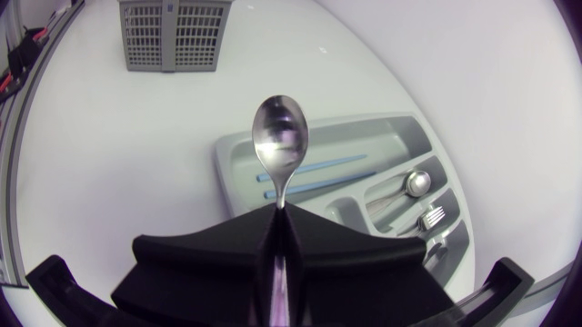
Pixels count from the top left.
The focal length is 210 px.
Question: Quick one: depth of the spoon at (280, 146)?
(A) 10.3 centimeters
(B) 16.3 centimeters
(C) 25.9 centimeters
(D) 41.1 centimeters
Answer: A

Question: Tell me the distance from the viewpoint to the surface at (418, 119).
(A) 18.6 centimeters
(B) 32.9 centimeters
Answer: B

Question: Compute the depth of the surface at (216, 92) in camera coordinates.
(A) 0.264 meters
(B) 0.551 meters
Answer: A

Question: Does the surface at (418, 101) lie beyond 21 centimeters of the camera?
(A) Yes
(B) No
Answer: A

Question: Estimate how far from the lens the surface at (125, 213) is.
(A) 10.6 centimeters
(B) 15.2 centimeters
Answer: B

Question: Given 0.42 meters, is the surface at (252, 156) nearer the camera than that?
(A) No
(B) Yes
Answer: B

